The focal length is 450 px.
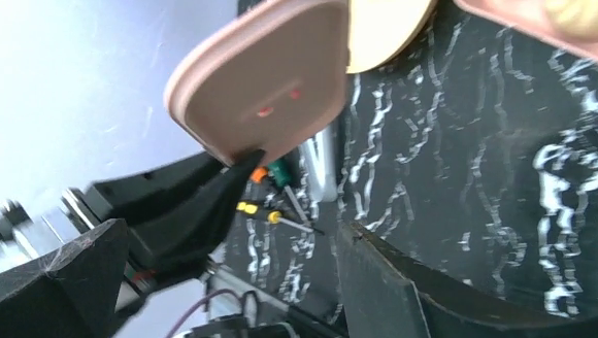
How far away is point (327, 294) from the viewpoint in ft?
1.839

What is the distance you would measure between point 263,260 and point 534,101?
456 mm

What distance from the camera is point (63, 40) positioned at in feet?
2.290

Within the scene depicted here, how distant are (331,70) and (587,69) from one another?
19.5cm

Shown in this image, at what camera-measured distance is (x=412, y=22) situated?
0.444m

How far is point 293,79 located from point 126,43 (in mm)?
614

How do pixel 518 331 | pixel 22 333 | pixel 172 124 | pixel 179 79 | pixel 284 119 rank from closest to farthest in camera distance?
pixel 518 331
pixel 22 333
pixel 179 79
pixel 284 119
pixel 172 124

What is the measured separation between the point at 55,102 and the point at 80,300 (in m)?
0.701

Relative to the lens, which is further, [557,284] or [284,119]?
[557,284]

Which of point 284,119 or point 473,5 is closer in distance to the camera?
point 284,119

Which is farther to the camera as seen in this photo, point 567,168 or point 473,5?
point 473,5

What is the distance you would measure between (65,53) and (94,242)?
0.707 metres

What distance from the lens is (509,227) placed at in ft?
1.225

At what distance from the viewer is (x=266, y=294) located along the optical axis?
0.677 meters

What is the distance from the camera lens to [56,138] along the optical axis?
0.696 meters

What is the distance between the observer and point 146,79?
77.7 centimetres

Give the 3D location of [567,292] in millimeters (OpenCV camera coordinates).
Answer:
(190, 88, 336)

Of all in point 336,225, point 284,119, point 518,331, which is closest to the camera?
point 518,331

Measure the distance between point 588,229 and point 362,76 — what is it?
281mm

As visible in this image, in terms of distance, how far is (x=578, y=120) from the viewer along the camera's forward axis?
33.7 cm

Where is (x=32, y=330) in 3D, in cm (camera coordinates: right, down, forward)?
(-5.0, 3.0, 7.8)

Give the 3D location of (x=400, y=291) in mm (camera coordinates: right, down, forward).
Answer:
(19, 24, 88)

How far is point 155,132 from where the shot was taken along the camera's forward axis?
0.788 metres
